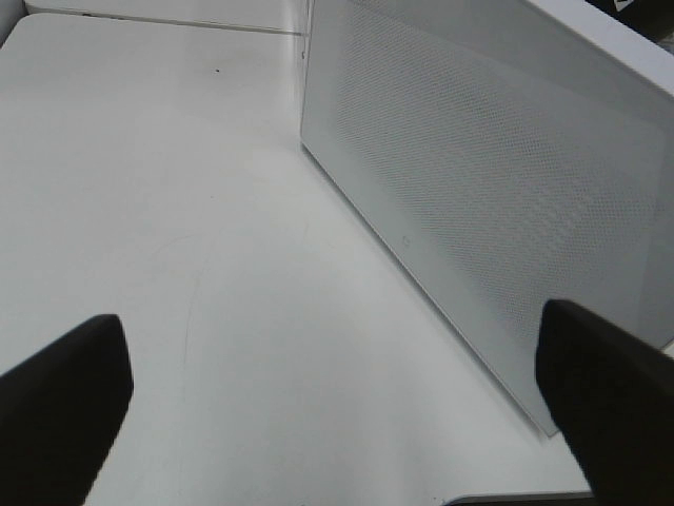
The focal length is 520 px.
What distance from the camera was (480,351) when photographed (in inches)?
16.12

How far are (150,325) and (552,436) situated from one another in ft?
1.012

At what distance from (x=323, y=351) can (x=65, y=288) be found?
212 mm

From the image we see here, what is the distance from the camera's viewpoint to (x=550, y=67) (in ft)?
0.895

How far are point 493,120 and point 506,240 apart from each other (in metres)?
0.080

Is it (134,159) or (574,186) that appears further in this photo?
(134,159)

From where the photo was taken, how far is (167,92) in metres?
0.614

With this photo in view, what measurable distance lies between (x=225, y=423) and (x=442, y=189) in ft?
0.742

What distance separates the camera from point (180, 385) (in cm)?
37.4

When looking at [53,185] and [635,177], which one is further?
[53,185]

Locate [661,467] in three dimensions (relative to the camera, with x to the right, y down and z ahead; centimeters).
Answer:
(5.1, 3.7, 8.1)

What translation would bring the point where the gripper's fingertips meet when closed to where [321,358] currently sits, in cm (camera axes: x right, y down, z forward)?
(-1.0, 6.8, 28.0)

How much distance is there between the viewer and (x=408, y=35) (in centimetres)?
36.2

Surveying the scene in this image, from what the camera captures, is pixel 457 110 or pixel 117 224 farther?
pixel 117 224

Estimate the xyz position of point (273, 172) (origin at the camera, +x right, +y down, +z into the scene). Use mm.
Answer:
(-64, -60, 539)

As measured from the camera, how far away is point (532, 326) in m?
0.349

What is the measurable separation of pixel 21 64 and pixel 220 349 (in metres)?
0.457

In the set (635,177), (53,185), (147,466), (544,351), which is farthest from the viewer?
(53,185)

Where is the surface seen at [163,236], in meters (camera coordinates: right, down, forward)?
(-0.153, 0.006, 0.465)

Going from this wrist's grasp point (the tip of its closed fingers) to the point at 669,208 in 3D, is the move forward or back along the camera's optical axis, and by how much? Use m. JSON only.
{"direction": "forward", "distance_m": 0.123}

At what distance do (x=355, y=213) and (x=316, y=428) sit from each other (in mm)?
215

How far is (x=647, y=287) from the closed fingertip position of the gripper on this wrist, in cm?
21.5

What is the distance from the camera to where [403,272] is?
46.7cm

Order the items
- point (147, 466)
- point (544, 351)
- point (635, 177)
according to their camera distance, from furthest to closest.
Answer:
1. point (147, 466)
2. point (635, 177)
3. point (544, 351)

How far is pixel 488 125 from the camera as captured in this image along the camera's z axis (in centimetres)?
32.5

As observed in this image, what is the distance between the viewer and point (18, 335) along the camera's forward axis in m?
0.386

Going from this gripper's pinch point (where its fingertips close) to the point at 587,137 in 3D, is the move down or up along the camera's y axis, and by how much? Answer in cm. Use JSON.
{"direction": "up", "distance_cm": 7.9}
